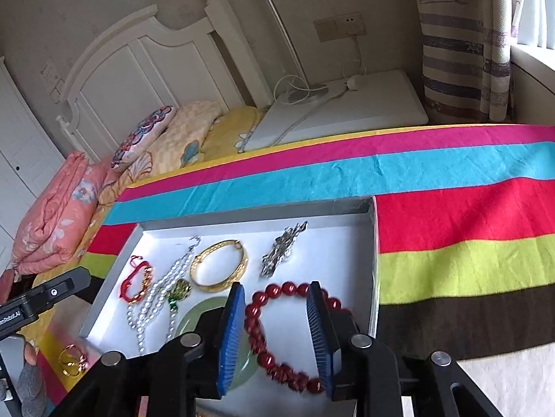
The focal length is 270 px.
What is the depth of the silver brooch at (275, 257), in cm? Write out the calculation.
Real size: about 5.6 cm
Endpoints: (262, 276), (299, 224)
Apparent size = sqrt((299 - 262)^2 + (276 - 224)^2) = 64 px
Distance from the camera = focal length * real size / apparent size = 270 * 5.6 / 64 = 23.6 cm
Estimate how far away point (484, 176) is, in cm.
19.4
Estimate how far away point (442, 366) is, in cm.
5.9
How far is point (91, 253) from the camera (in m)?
0.41
